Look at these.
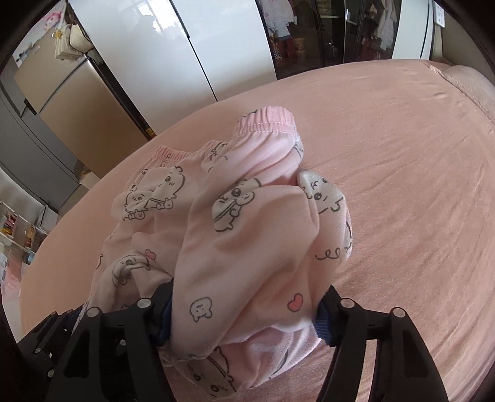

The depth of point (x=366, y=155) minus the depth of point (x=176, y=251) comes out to 0.040m.
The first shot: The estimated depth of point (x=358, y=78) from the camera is 0.232m.
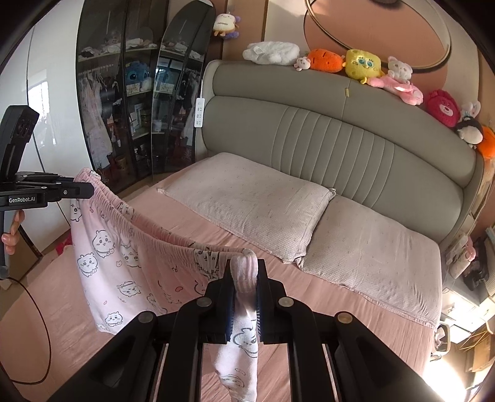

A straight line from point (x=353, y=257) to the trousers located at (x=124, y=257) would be 0.649m long.
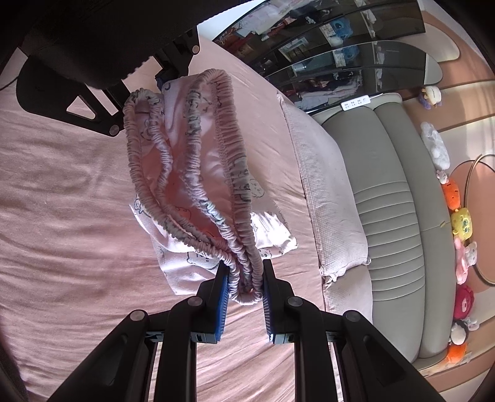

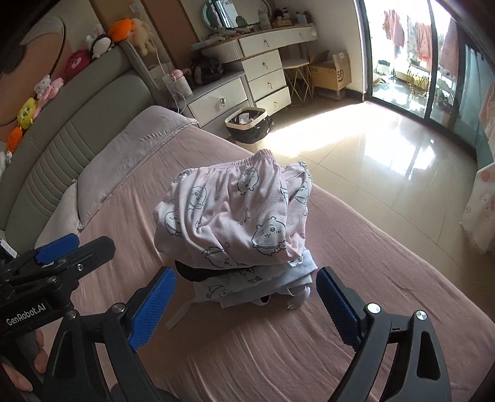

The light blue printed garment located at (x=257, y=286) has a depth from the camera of 0.295m.
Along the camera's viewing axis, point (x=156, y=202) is 0.529m out.
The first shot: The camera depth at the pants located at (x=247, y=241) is 0.088m.
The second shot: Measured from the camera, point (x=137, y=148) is 1.459m away.
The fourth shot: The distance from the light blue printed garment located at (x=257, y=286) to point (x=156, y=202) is 0.404m.
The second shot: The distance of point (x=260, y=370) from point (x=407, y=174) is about 0.883m.
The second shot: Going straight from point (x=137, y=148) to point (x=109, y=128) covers 0.379m.
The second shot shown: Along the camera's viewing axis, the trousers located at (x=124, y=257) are 0.163m out.
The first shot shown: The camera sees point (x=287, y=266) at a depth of 0.083m.
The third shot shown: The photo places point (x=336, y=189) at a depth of 0.664m.
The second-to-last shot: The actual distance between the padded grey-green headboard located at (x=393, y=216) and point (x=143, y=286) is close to 0.923m.
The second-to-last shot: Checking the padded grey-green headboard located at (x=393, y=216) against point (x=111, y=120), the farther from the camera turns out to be the padded grey-green headboard located at (x=393, y=216).
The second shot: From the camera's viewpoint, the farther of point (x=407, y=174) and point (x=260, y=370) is point (x=407, y=174).
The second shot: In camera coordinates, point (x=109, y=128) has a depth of 1.097m.
